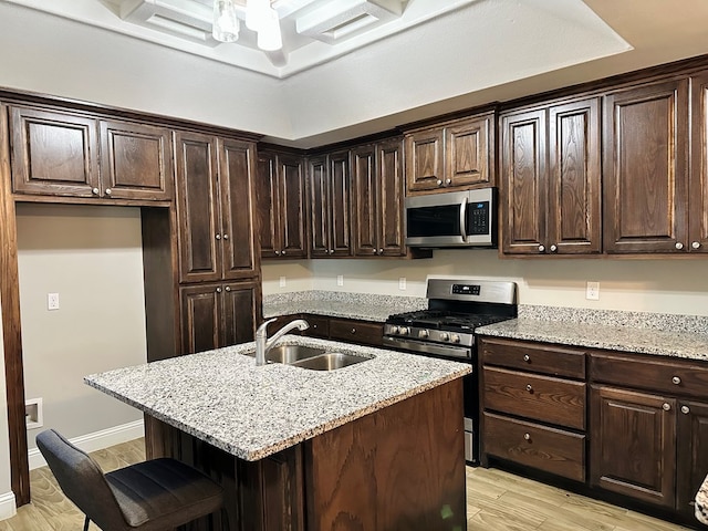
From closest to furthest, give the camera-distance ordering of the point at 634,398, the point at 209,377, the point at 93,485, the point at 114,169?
the point at 93,485 < the point at 209,377 < the point at 634,398 < the point at 114,169

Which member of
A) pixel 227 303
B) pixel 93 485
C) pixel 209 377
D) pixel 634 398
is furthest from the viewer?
pixel 227 303

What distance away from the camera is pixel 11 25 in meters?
2.63

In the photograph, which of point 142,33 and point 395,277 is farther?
point 395,277

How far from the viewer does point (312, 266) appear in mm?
5199

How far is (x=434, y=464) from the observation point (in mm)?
2072

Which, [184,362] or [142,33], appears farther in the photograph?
[142,33]

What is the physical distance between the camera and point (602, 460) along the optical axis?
8.94 ft

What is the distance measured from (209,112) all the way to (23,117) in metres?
1.19

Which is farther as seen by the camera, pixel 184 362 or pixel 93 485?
pixel 184 362

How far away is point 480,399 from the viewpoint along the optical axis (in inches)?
126

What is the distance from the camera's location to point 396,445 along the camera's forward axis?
6.21 ft

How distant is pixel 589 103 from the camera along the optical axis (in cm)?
292

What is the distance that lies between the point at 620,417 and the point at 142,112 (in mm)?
3448

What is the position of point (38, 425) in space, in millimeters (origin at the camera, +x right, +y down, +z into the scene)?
(-2165, 1096, 3414)

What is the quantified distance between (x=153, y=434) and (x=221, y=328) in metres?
1.57

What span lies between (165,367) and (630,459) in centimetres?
242

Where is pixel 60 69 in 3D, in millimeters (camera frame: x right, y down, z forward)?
(-1717, -1148, 2912)

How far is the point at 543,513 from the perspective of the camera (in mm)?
2693

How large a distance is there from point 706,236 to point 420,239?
5.84 ft

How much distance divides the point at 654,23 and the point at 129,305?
3.72 metres

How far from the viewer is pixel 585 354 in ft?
9.00

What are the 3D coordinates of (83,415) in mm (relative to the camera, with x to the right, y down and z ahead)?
(-1977, 1096, 3641)
